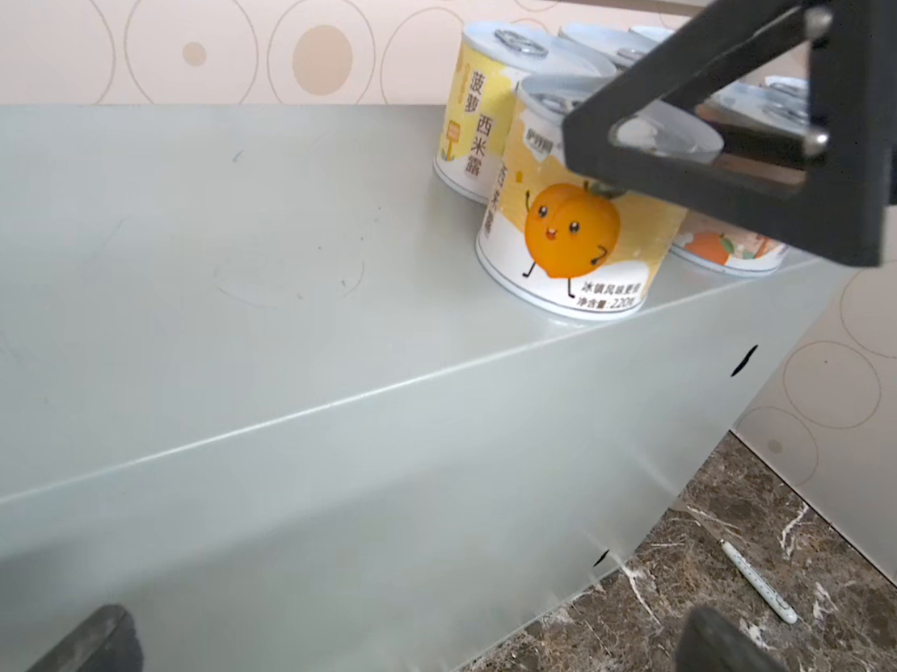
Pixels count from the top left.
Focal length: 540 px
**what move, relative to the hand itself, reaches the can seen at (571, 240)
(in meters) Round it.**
0.06 meters to the right, 0.03 meters up, 0.12 meters forward

